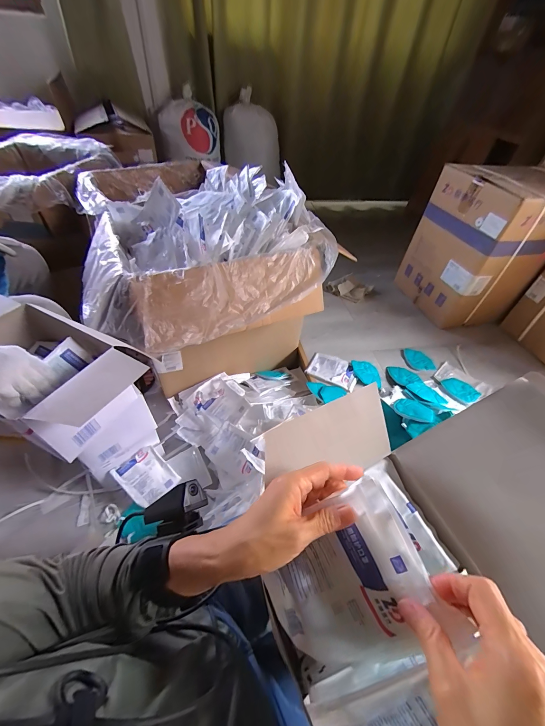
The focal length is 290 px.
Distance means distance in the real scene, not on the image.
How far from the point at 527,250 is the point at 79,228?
1696 millimetres

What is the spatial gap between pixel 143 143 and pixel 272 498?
2.159 metres

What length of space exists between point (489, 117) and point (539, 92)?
0.275 m

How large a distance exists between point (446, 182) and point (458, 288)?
16.10 inches

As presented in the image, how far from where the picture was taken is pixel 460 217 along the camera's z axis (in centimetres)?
109.4

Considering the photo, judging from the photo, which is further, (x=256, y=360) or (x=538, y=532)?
(x=256, y=360)

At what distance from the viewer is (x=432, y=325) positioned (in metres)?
1.275

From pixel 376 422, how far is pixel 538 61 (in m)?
2.368

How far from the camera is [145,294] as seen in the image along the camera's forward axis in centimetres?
70.1

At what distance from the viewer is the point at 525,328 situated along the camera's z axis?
120.9 cm

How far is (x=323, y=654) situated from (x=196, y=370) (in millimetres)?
859

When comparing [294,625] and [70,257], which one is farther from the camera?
[70,257]

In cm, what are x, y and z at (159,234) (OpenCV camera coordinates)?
(-31.5, -35.8, 81.4)

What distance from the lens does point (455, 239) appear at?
113.4 cm

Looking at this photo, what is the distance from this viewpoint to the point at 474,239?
1.069 meters

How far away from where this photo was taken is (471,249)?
108.5 cm

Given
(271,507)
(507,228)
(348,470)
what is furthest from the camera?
(507,228)

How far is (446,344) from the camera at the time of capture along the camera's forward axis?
1.199 metres

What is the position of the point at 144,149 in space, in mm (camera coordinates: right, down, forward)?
(-771, -1281, 1757)

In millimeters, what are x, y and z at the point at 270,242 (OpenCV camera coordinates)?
(-6, -347, 844)

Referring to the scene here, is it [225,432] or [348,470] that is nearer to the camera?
[348,470]

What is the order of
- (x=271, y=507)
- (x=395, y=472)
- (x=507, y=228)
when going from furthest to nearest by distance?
(x=507, y=228) > (x=395, y=472) > (x=271, y=507)

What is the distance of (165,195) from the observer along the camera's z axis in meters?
0.837
